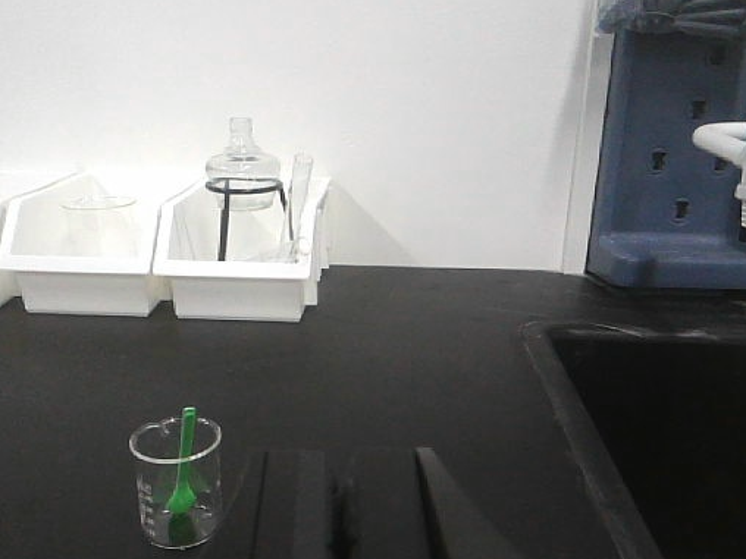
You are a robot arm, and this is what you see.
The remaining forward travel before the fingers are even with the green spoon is 23.2 cm.
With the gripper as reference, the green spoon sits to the left.
